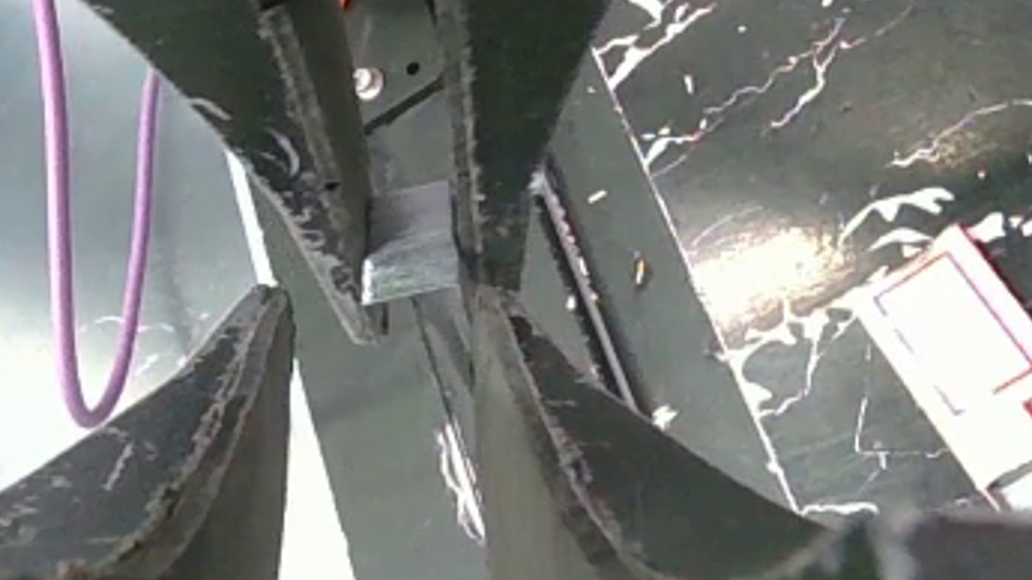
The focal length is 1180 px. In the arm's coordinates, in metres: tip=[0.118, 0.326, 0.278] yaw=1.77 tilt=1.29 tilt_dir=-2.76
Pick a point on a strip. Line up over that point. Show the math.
Strip: at (417, 252)
Where the gripper would land: (868, 485)
Offset right in the picture ≈ 0.002 m
Offset up in the picture ≈ 0.010 m
Picture right, in the arm's axes = (cos(yaw), sin(yaw)) = (cos(1.77), sin(1.77)) = (-0.198, 0.980)
Picture up, in the arm's axes = (-sin(yaw), cos(yaw)) = (-0.980, -0.198)
Move = offset right × picture right + offset up × picture up = 0.002 × (-0.198, 0.980) + 0.010 × (-0.980, -0.198) = (-0.010, 0.000) m
Target = tip + move = (0.118, 0.326) + (-0.010, 0.000) = (0.108, 0.326) m
Length of the move = √((-0.010)² + 0.000²) = 0.010 m
Lined up already (within 0.02 m)? 0.010 < 0.02, so yes
